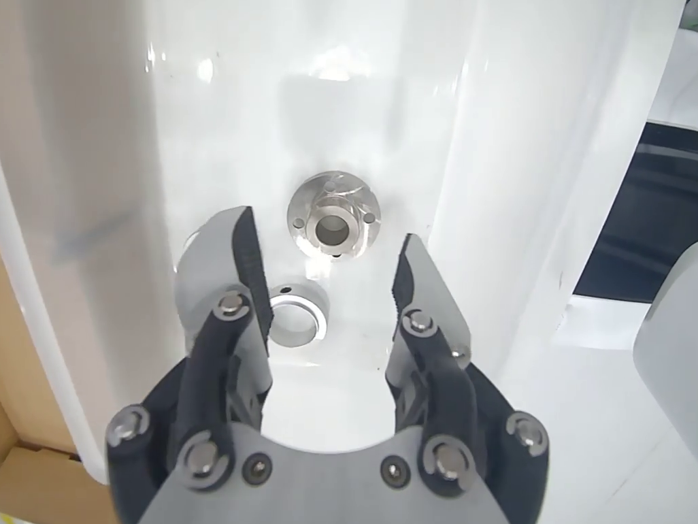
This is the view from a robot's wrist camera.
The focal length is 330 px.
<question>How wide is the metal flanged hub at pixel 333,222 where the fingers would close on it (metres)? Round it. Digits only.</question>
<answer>0.06</answer>
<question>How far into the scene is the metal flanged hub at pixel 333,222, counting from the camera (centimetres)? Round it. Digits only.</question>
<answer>19</answer>
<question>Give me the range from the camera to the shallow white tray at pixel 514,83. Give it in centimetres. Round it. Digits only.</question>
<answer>17</answer>
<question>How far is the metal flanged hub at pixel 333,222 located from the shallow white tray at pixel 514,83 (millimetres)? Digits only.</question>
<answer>120</answer>
